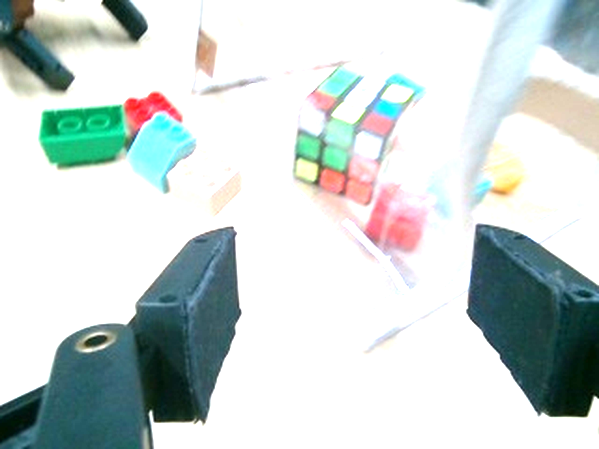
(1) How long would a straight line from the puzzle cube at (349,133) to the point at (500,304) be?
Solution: Around 16.3 cm.
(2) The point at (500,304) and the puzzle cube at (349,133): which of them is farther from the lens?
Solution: The puzzle cube at (349,133).
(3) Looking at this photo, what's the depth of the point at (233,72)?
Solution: Around 35.5 cm.
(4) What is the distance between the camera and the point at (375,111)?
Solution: Around 23.7 cm.
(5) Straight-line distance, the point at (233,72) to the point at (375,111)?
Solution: Around 16.9 cm.
